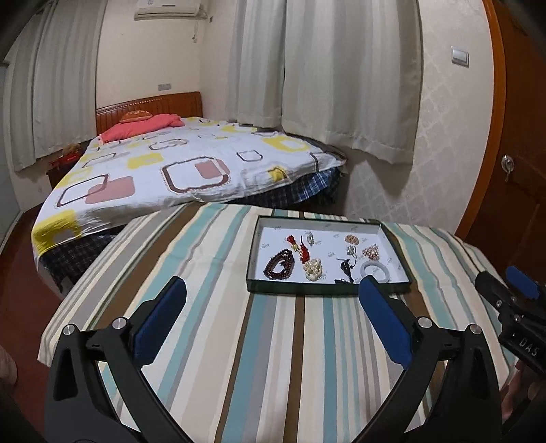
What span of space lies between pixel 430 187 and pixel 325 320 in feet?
2.764

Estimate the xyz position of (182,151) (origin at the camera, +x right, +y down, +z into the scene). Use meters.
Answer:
(-0.448, -0.340, 0.939)

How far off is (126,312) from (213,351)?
0.176 metres

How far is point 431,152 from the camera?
0.703 meters

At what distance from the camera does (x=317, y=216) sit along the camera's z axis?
62.4cm

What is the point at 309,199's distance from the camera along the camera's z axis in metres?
0.987

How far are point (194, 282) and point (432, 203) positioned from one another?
1.004 m

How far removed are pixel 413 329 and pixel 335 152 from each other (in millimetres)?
1158

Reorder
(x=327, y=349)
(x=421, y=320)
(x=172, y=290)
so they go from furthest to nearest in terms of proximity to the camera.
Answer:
(x=327, y=349), (x=172, y=290), (x=421, y=320)

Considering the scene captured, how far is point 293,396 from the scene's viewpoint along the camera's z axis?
20.2cm

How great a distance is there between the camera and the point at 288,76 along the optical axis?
105.7 centimetres

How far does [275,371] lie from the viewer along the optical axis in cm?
23.4

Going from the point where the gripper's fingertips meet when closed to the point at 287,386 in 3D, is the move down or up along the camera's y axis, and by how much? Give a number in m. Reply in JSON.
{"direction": "down", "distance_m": 0.188}

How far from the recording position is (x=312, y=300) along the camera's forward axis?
1.141 ft

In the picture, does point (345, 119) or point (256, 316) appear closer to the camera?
point (256, 316)

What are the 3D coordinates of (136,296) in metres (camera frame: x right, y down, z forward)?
(-0.253, 0.143, 0.312)

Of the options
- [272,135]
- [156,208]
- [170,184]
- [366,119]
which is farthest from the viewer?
[272,135]

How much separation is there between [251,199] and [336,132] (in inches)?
22.04

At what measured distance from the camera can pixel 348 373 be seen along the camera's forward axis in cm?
22.6

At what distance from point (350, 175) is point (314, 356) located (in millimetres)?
1033

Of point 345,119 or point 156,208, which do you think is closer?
point 156,208

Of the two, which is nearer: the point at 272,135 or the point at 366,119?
the point at 366,119

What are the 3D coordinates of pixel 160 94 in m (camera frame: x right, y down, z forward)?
(-1.379, -1.530, 1.965)

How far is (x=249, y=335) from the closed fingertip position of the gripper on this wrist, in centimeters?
21.0

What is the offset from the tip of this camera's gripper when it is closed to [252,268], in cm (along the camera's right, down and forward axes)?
(-4.1, 6.0, 27.3)

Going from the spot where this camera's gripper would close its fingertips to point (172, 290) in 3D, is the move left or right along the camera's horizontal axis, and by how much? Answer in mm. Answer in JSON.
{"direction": "left", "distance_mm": 51}

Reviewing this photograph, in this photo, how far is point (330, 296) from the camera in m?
0.354
